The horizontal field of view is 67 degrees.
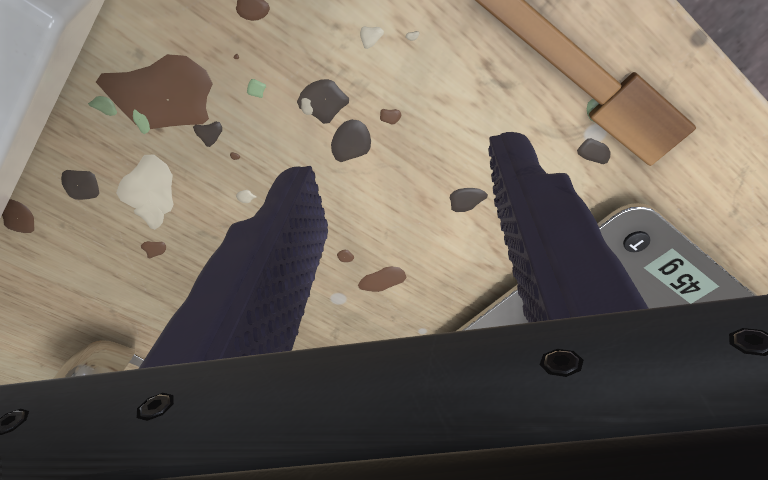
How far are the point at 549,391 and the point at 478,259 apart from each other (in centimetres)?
38.5

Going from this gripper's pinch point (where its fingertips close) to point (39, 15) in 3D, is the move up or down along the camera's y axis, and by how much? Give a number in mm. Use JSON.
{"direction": "up", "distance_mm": 81}

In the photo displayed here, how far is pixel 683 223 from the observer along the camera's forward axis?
1.386 ft

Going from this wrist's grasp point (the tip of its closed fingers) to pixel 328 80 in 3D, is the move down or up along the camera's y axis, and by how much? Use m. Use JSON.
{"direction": "up", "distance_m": 0.079}

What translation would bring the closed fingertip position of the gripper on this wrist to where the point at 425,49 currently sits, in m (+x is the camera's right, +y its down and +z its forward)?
(0.018, -0.094, 0.156)

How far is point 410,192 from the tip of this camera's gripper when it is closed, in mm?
222

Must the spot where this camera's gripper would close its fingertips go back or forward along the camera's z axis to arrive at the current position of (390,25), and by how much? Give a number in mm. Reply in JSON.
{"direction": "forward", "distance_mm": 147}

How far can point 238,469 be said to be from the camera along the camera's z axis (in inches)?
2.50

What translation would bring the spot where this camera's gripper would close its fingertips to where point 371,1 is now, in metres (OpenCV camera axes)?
(-0.014, -0.115, 0.139)

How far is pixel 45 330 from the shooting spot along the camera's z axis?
0.498 metres

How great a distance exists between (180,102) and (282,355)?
0.321 m

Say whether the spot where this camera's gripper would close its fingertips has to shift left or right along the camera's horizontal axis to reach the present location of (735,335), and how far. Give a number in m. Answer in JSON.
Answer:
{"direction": "right", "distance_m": 0.033}

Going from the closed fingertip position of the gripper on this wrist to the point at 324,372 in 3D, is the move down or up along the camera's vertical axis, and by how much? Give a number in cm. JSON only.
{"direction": "down", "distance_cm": 3.4}

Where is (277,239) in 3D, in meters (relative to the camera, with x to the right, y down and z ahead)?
(-0.025, 0.000, 0.140)

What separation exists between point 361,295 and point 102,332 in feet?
0.744

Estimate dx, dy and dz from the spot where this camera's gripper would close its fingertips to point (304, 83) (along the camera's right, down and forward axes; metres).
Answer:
(-0.055, -0.078, 0.170)

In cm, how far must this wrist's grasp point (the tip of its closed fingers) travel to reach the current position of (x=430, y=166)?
21.1

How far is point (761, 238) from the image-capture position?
43.1cm

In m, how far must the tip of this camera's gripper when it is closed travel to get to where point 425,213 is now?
0.233

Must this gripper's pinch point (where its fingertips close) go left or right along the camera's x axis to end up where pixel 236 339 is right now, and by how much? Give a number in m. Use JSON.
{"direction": "left", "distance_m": 0.034}
